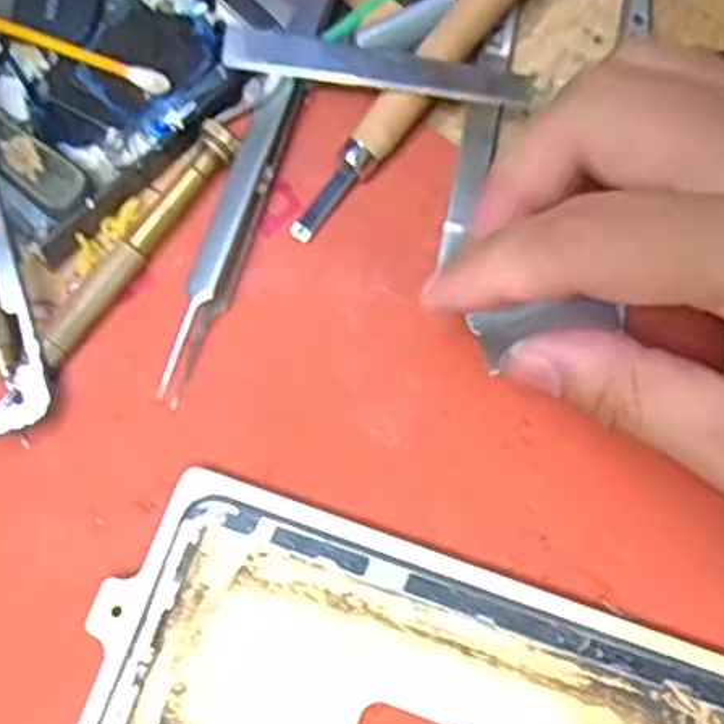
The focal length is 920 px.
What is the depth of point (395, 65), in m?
0.250
